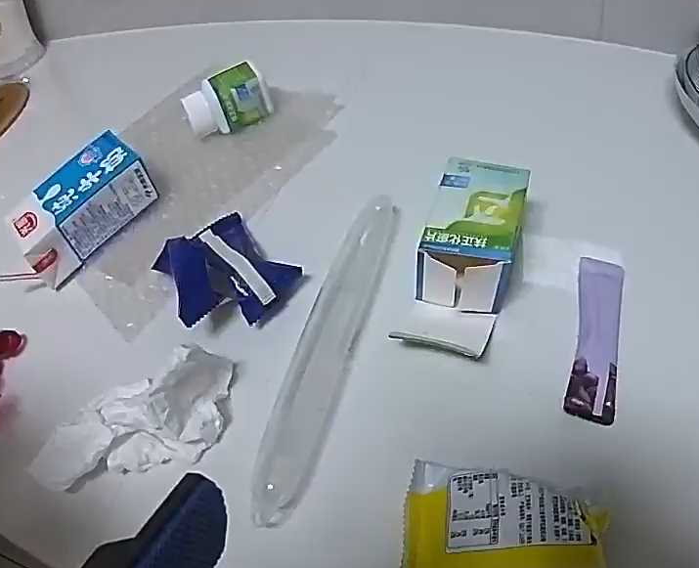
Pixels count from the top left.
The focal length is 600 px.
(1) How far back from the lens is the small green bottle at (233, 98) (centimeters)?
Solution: Around 45.5 cm.
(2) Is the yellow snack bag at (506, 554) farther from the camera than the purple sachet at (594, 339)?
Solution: No.
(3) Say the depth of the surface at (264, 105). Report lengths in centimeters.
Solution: Around 47.6 cm.
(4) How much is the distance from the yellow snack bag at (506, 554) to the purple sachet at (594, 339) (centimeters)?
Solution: Around 13.5 cm.
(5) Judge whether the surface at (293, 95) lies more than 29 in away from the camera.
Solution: No.
